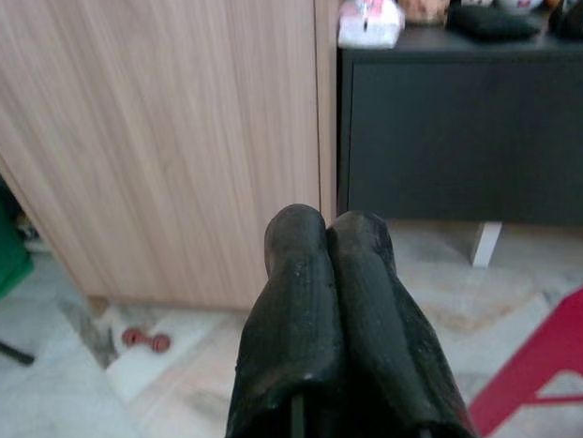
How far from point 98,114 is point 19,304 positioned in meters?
0.660

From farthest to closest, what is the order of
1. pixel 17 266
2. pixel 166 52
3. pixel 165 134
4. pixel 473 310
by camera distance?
1. pixel 17 266
2. pixel 473 310
3. pixel 165 134
4. pixel 166 52

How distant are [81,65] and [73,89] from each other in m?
0.042

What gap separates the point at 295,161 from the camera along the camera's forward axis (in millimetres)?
545

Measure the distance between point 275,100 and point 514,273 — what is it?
29.82 inches

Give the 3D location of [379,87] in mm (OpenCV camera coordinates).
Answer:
(146, -219, 623)

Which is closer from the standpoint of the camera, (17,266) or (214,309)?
(214,309)

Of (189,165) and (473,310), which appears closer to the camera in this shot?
(189,165)

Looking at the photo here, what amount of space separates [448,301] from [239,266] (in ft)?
1.623

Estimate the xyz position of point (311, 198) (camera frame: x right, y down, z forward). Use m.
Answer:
(0.031, -0.032, 0.582)

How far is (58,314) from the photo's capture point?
35.40 inches

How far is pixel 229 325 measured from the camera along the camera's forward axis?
85.0cm

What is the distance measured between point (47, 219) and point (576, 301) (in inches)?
32.00

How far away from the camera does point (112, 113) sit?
53.6cm

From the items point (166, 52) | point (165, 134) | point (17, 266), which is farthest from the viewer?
point (17, 266)

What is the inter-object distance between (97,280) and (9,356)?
223mm

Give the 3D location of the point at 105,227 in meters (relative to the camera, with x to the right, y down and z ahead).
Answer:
(-0.341, 0.015, 0.692)

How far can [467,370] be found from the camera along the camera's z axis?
74.2 centimetres

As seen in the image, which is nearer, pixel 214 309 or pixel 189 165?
pixel 189 165

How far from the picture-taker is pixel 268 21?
429 mm

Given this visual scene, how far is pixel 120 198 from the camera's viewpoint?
641 mm

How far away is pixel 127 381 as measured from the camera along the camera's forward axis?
2.509 feet

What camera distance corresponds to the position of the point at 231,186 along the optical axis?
59.0cm
